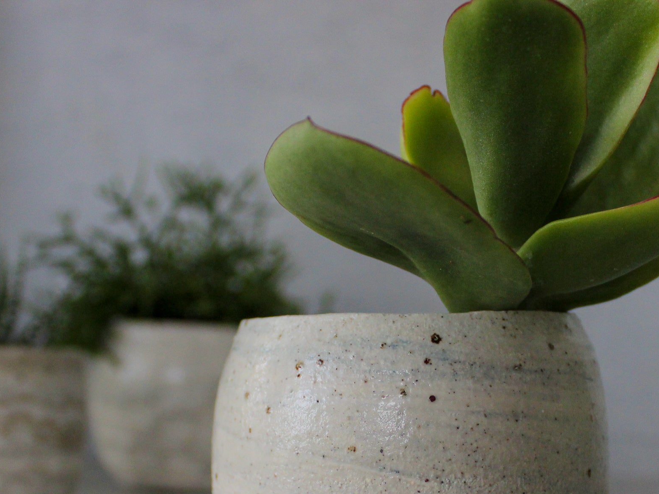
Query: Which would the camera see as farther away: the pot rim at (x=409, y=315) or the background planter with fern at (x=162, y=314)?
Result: The background planter with fern
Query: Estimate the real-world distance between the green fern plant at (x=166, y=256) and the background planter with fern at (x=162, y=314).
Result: Approximately 0.031 meters
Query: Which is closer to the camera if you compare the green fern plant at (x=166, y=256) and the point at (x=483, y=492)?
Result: The point at (x=483, y=492)
